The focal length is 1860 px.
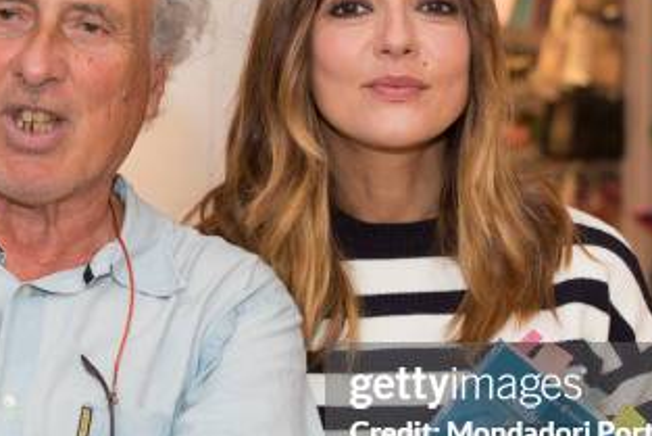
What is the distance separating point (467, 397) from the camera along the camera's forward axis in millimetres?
2109

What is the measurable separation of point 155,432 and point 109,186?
0.30 m

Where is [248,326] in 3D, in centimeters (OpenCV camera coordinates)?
(-8, 12, 206)

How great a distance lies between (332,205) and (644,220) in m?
6.30

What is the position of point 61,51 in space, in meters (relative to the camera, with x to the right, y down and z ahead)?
(-0.29, -0.18, 2.01)

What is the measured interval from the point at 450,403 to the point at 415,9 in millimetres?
528

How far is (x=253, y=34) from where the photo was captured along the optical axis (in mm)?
2429

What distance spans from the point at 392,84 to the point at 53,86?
1.60 ft

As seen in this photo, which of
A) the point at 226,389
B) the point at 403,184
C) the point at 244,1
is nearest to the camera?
the point at 226,389

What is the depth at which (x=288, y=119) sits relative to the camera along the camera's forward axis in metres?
2.40

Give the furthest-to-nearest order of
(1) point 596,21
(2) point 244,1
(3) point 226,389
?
(1) point 596,21, (2) point 244,1, (3) point 226,389

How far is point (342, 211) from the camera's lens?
2423 mm

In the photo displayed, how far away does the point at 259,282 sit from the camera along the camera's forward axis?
83.7 inches

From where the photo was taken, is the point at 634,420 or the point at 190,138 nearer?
the point at 634,420

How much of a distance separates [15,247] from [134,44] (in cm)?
26

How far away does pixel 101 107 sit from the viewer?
204cm

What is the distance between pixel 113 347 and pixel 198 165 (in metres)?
2.14

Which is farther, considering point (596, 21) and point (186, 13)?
point (596, 21)

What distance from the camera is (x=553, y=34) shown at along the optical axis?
27.0 feet

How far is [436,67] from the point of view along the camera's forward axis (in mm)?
2333

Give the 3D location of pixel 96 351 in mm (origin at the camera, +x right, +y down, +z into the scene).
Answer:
(-248, 145, 2009)

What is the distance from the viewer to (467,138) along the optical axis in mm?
2408

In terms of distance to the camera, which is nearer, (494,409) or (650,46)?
(494,409)
